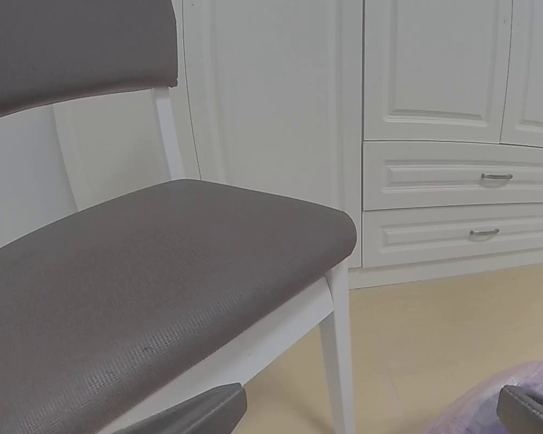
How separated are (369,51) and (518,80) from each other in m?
0.424

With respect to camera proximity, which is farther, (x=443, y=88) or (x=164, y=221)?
(x=443, y=88)

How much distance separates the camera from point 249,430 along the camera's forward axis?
0.472m

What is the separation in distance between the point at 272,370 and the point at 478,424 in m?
0.486

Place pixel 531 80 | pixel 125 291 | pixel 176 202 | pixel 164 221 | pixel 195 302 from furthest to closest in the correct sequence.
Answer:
1. pixel 531 80
2. pixel 176 202
3. pixel 164 221
4. pixel 125 291
5. pixel 195 302

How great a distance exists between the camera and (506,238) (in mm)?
693

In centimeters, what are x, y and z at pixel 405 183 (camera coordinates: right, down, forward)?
(33.7, -9.5, 67.0)

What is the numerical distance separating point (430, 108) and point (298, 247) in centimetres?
60.9

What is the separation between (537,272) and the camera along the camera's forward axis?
680mm

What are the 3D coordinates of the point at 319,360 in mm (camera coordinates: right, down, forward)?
(96, 333, 605)

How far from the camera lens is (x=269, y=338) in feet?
0.696

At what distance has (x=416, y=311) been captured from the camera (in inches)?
26.50

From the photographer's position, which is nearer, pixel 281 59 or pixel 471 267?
pixel 281 59

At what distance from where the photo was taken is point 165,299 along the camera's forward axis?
16.3 centimetres

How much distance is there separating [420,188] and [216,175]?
52.1cm

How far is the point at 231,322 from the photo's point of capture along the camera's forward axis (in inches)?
6.18

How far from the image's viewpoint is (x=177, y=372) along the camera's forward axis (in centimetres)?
13.8

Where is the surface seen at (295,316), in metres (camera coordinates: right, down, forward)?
(0.018, 0.083, 0.229)

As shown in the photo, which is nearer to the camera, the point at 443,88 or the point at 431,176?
the point at 443,88

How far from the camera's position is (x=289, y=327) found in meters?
0.226

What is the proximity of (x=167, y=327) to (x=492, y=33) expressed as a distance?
2.828 feet

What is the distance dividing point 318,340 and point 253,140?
0.514 m

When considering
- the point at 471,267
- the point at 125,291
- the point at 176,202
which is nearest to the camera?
the point at 125,291
